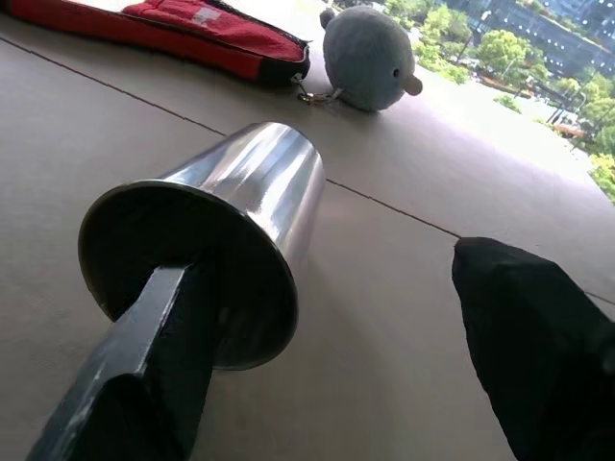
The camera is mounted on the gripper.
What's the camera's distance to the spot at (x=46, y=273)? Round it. approximately 5 in
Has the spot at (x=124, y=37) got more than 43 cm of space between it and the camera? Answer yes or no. no
